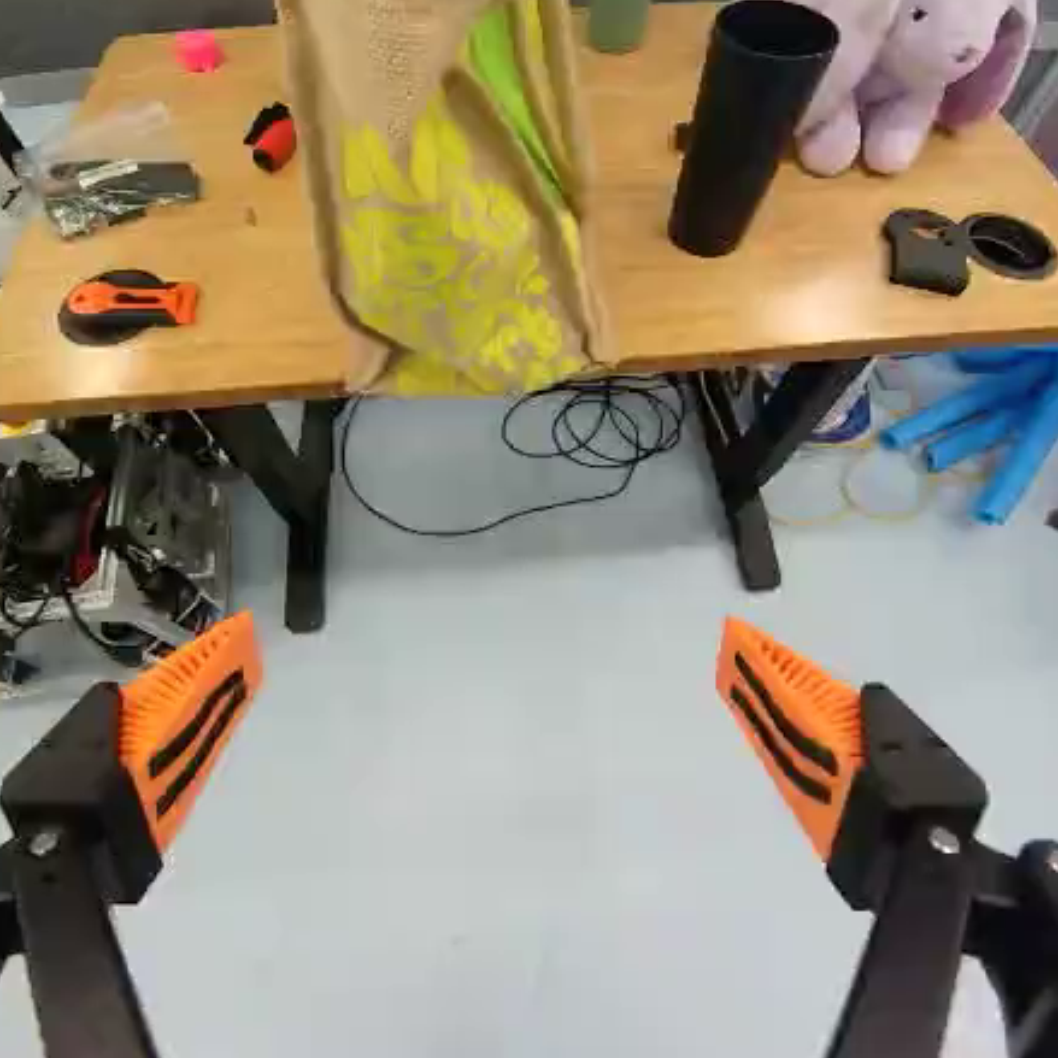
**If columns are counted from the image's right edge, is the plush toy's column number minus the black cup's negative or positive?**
negative

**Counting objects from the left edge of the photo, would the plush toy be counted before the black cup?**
no

